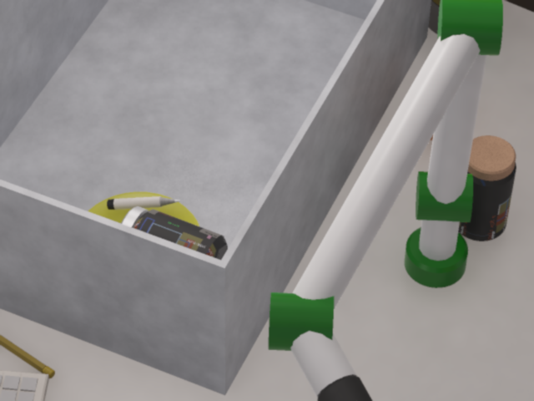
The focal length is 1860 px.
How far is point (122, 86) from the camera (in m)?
2.282
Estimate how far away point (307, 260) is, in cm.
211.4
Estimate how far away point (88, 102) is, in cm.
226.4
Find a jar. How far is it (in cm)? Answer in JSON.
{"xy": [490, 187], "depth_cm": 205.7}
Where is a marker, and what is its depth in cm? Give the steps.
Location: (138, 202)
Endpoints: (107, 204), (179, 200)
Span in pixels = √((179 − 107)² + (204 − 200)²) = 72 px
Real span ≈ 8.5 cm
Depth = focal length × real span ÷ span in pixels = 1860 × 8.5 ÷ 72 = 219.6 cm
